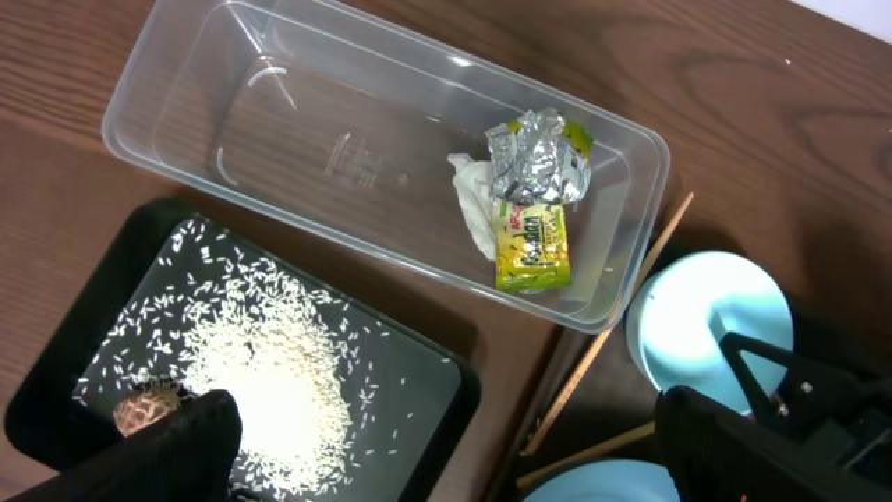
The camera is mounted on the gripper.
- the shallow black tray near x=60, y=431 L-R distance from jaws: left 27.2 centimeters
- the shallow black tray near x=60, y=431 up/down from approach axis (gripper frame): down 17.9 centimeters
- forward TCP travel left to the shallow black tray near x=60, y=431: 15.6 centimeters
